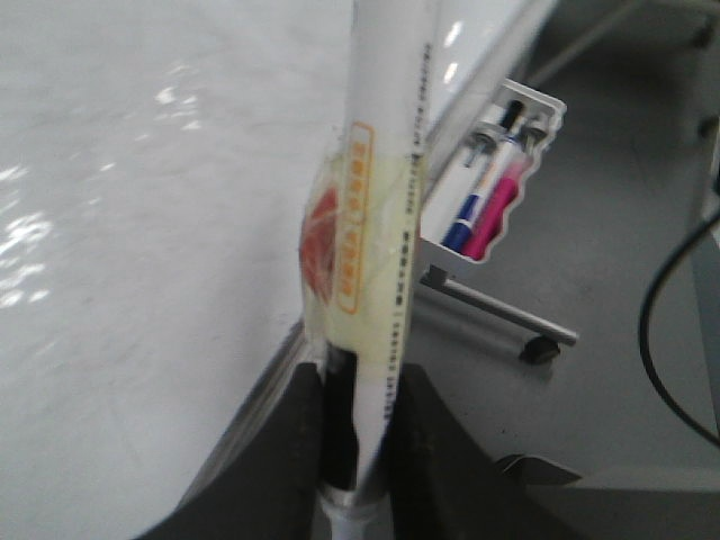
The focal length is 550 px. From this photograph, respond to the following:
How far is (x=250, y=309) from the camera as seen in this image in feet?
0.663

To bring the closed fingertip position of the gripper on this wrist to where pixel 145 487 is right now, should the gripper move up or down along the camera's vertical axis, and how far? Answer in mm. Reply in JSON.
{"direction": "down", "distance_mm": 41}

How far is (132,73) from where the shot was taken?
17.5cm

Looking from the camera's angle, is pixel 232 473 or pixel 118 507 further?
pixel 118 507

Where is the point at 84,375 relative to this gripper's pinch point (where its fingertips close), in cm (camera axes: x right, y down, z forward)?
(-8.0, 0.4, 4.6)

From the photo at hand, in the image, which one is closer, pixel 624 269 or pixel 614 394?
pixel 614 394

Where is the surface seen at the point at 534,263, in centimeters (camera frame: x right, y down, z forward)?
(41.1, 3.8, 131.3)

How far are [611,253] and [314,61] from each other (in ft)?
4.250

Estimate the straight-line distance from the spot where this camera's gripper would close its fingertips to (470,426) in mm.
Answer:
1033

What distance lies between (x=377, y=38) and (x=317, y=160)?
150mm

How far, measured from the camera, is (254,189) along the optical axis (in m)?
0.205

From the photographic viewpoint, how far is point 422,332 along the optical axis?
1.189 meters

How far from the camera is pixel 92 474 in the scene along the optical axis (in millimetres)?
163

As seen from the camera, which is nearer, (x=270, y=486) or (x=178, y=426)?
(x=270, y=486)

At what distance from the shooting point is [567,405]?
1.119m

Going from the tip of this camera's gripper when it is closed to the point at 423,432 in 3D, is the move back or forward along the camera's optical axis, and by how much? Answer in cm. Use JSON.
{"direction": "back", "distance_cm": 2.9}

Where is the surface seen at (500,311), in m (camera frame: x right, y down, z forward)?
(0.301, 0.137, 1.200)

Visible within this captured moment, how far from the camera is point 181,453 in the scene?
0.596ft

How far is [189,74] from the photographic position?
18.9 centimetres

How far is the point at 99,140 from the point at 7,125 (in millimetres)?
24

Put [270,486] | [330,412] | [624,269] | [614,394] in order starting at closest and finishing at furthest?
[270,486], [330,412], [614,394], [624,269]

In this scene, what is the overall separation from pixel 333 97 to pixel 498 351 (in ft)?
3.362

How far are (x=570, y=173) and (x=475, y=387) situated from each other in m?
0.687

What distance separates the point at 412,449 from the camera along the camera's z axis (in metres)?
0.086

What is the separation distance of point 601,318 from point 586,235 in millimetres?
230

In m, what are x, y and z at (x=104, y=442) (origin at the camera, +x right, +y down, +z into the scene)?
(-0.076, 0.058, 0.165)

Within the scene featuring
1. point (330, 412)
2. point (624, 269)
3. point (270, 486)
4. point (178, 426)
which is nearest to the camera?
point (270, 486)
